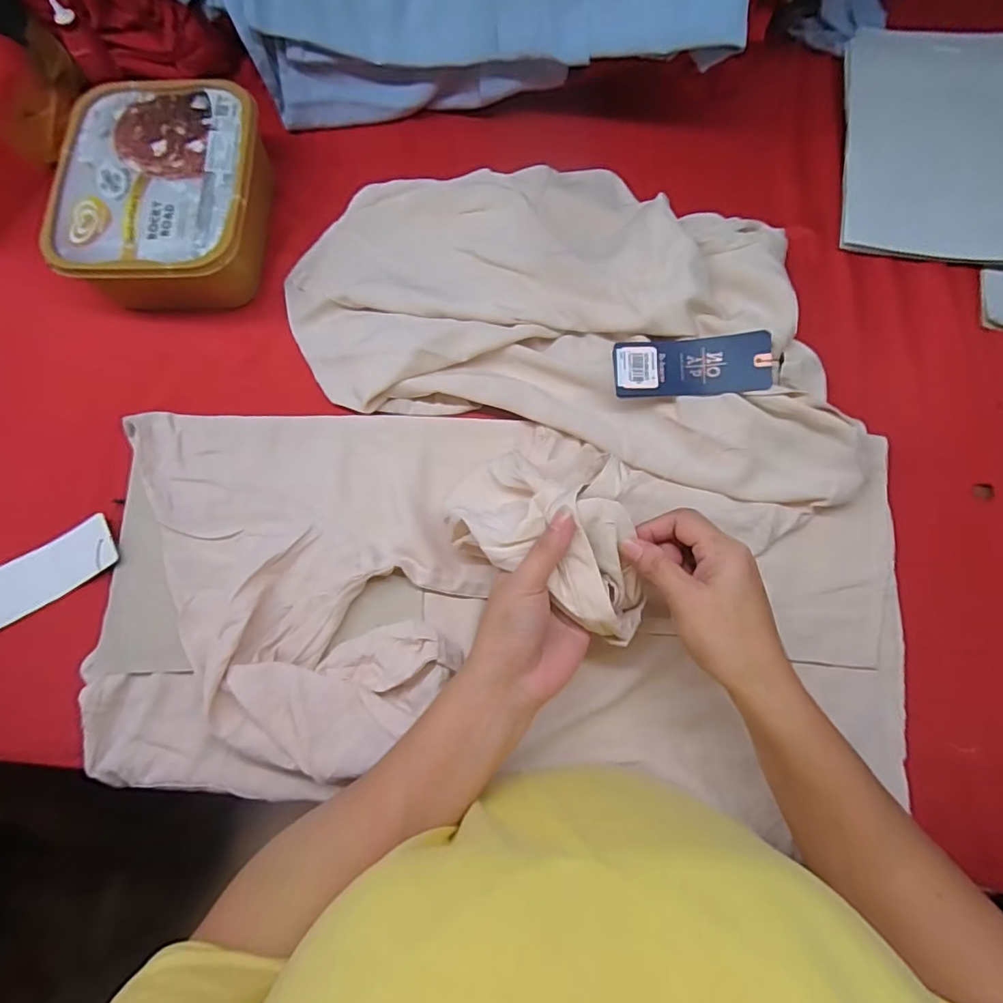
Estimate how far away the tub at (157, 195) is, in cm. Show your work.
Opposite edges: (47, 202), (272, 201)
Real span ≈ 20.7 cm
Apparent span = sqrt((272 - 47)^2 + (202 - 201)^2) = 225 px
Focal length ≈ 530 px
Distance = focal length * real span / apparent span = 530 * 20.7 / 225 = 48.8 cm
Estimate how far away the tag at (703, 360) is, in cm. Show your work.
Opposite edges: (614, 374), (775, 361)
Real span ≈ 12.9 cm
Apparent span = sqrt((775 - 614)^2 + (374 - 361)^2) = 162 px
Distance = focal length * real span / apparent span = 530 * 12.9 / 162 = 42.2 cm
